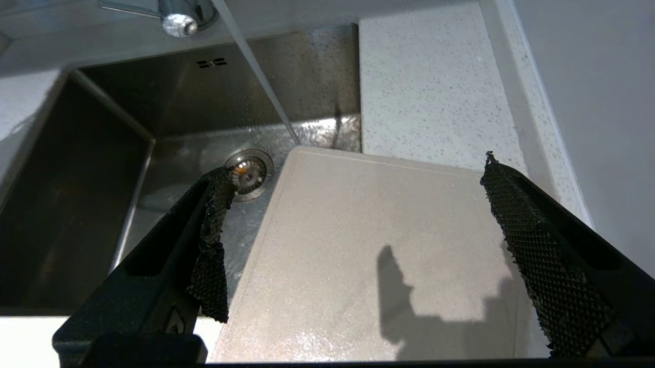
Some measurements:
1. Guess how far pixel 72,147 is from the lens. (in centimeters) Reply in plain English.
Relative to the camera, pixel 72,147 sits at a depth of 56.5 centimeters.
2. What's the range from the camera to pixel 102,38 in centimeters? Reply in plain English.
In camera coordinates, pixel 102,38 has a depth of 57.8 centimeters.
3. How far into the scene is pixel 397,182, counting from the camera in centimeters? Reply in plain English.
The camera's distance to pixel 397,182 comes out to 33.1 centimeters.
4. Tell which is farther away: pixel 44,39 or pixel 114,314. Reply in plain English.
When pixel 44,39 and pixel 114,314 are compared by camera distance, the farther is pixel 44,39.
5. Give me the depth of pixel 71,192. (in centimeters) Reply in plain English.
Pixel 71,192 is at a depth of 56.0 centimeters.
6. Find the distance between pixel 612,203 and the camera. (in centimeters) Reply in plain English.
Pixel 612,203 lies at roughly 21.4 centimeters from the camera.
